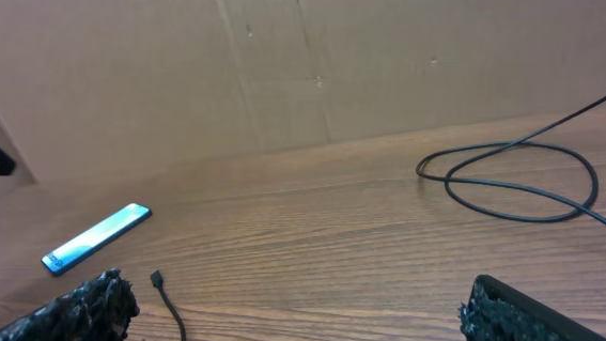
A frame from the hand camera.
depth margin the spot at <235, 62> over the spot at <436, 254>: 0.290 m
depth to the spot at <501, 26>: 0.498 m
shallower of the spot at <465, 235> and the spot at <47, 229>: the spot at <465, 235>
